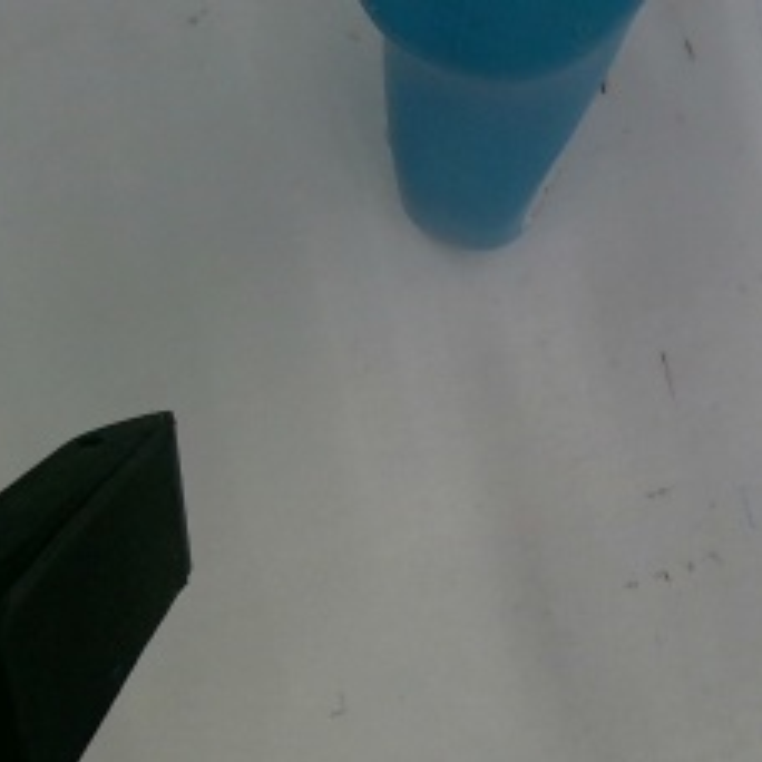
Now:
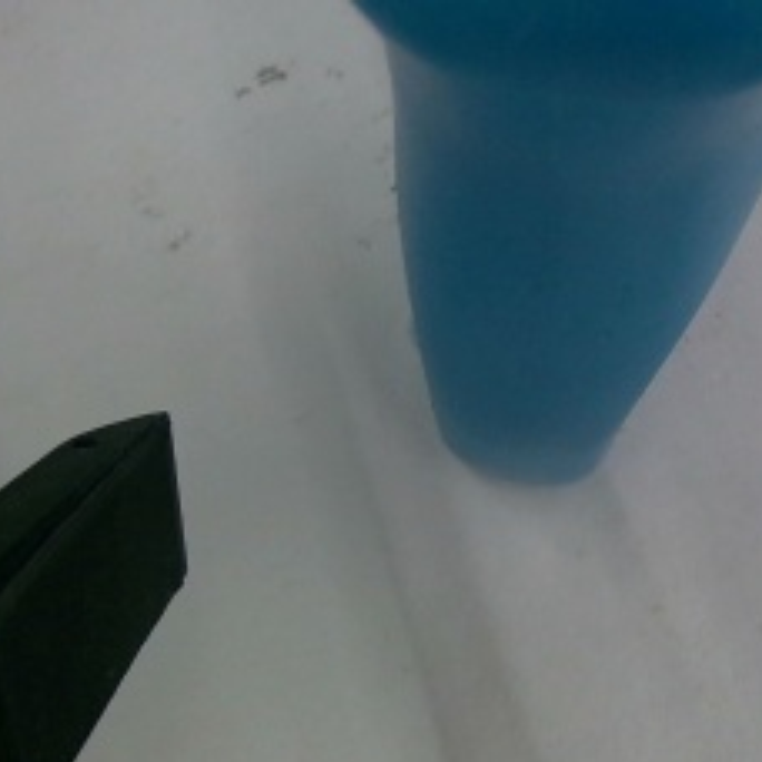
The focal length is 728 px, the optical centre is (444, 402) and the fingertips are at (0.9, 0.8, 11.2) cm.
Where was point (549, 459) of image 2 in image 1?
[483, 230]
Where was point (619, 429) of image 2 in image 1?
[528, 215]
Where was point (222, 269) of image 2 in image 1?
[232, 46]
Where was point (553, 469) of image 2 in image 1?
[482, 239]
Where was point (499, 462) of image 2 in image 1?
[446, 229]
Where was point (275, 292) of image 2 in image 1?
[277, 73]
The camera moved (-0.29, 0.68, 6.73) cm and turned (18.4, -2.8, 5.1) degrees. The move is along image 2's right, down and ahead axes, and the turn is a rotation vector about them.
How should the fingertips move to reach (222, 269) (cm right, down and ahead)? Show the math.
In image 1: (232, 46)
Lens distortion: small
With the camera's turn undone = (232, 46) rotated by (-18.4, 2.8, -5.1) degrees = (270, 323)
Shift in y = 323 - 269 = 54 px
Pixels from centre = 323 - 402 = -79 px
Depth = (focal length * move down - pixels from centre * move ahead) / shift = (728 * 0.68 - (-79) * 6.73) / 54 = (495.04 - (-531.67)) / 54 = 1026.71 / 54 = 19.0 cm
Right of the camera = (x - centre x) * depth / focal length = (222 - 444) * 19.0 / 728 = -5.8 cm
Down from the camera = (y - centre y) * depth / focal length = (269 - 402) * 19.0 / 728 = -3.5 cm
Offset = (right, down, depth) - fingertips = (-5.8, -3.5, 19.0) - (0.9, 0.8, 11.2) = (-6.7, -4.3, 7.8) cm
Between the fingers? no
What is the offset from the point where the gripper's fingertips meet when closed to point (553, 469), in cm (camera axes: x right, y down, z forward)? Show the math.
In image 1: (482, 239)
Lens distortion: small
With the camera's turn undone = (482, 239) rotated by (-18.4, 2.8, -5.1) degrees = (513, 471)
Shift in x = 513 - 553 = -40 px
Pixels from centre = 513 - 444 = 69 px
Depth = (focal length * move right - pixels from centre * move ahead) / shift = (728 * (-0.29) - 69 * 6.73) / (-40) = (-211.12 - 464.37) / (-40) = -675.49 / (-40) = 16.9 cm
Right of the camera = (x - centre x) * depth / focal length = (553 - 444) * 16.9 / 728 = 2.5 cm
Down from the camera = (y - centre y) * depth / focal length = (469 - 402) * 16.9 / 728 = 1.6 cm
Offset = (right, down, depth) - fingertips = (2.5, 1.6, 16.9) - (0.9, 0.8, 11.2) = (1.6, 0.8, 5.7) cm
Between the fingers? no
